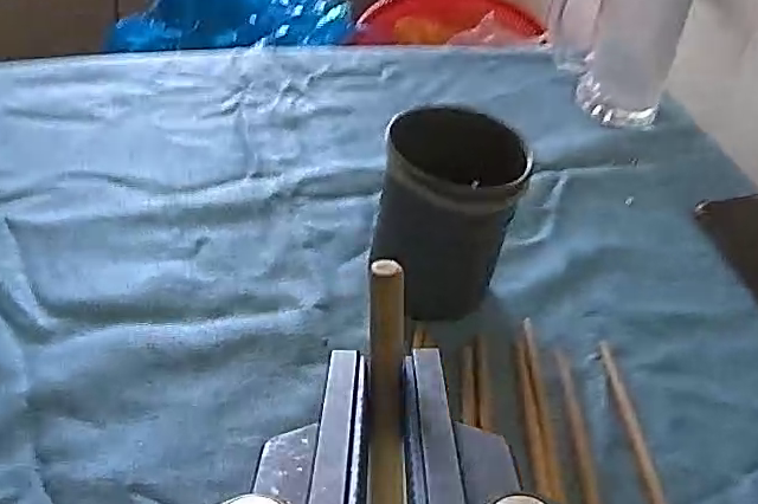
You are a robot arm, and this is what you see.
### How wide is the dark cup at (448, 144) from the gripper's point of view? In centimeters, please. Round it.
about 7 cm

### How far away from the viewer does the blue cloth at (106, 278) sit? In centimeters, please. Round it.
about 41 cm

### Next: overall length of the dark cup at (448, 144). In centimeters, please. Round it.
about 12 cm

